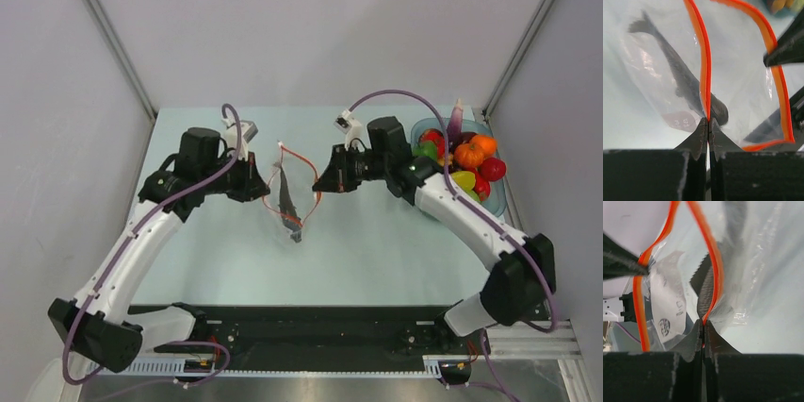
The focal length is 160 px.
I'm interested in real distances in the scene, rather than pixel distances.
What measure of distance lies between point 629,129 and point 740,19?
408 millimetres

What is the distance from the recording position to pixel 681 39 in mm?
406

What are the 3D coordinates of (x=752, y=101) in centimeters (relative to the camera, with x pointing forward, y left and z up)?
(47.0, -14.3, -0.3)

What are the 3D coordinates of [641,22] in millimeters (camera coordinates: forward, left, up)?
(378, 141, 177)

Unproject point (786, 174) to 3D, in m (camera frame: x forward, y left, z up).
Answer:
(0.031, -0.016, -0.014)

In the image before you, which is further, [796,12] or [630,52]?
[796,12]

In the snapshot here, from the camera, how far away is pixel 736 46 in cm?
45.6

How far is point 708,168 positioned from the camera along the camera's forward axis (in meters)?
0.065

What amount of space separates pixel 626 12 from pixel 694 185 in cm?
41.1

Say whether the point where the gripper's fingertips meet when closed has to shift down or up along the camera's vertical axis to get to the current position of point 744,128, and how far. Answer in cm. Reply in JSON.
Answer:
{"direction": "down", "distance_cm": 6.0}

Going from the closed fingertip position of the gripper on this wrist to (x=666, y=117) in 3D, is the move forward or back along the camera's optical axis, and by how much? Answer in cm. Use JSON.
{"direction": "forward", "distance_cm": 23.2}

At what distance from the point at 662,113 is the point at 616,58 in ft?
0.497

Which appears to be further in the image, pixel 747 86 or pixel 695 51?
pixel 747 86

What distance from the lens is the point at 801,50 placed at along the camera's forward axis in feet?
0.562

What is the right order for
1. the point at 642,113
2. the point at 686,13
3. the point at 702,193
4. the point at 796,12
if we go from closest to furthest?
the point at 702,193, the point at 642,113, the point at 686,13, the point at 796,12

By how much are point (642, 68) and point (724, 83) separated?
8.08 inches

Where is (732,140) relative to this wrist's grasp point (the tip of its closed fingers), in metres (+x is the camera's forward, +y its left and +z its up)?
(0.294, -0.076, -0.089)

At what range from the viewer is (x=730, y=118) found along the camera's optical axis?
1.453 ft

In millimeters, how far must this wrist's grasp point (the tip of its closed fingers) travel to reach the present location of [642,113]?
257

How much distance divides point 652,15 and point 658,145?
11.85 inches

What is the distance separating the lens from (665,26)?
0.399 metres

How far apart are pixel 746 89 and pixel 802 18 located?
30.8cm

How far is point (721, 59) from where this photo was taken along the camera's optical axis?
438 mm

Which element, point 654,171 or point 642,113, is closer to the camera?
point 654,171

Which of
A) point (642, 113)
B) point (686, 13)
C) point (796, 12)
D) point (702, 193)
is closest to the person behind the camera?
point (702, 193)

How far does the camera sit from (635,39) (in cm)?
37.2

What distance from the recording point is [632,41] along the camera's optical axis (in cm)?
36.9
